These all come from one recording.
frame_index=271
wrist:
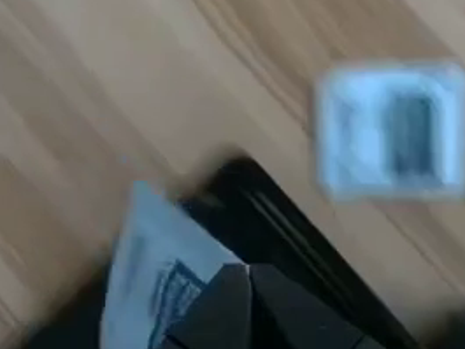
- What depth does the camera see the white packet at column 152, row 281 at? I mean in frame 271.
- That's 8.9 inches.
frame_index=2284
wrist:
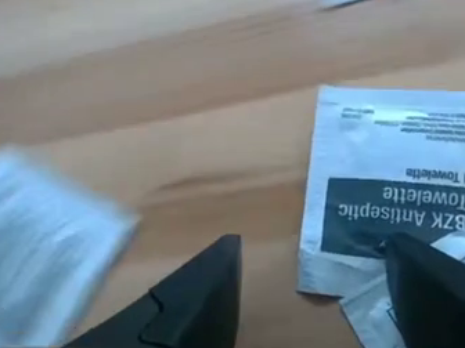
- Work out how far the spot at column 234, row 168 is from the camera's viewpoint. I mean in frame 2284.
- The camera is 4.9 inches from the spot at column 234, row 168.
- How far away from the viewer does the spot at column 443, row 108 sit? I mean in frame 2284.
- The depth is 4.4 inches.
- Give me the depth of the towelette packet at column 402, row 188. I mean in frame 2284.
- The depth is 4.2 inches.
